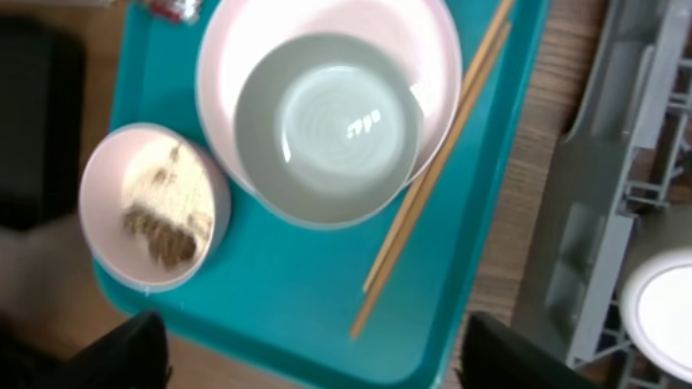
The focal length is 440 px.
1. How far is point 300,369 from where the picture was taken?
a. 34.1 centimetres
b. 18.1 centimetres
a
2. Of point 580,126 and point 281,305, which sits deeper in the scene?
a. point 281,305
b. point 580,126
a
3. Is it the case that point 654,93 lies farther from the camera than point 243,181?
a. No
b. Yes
a
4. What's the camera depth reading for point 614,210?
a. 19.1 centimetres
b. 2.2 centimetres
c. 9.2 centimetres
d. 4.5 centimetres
a
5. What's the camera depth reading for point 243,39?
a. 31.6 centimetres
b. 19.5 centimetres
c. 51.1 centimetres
a
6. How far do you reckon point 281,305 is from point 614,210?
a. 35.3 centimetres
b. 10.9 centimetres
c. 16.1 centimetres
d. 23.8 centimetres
d
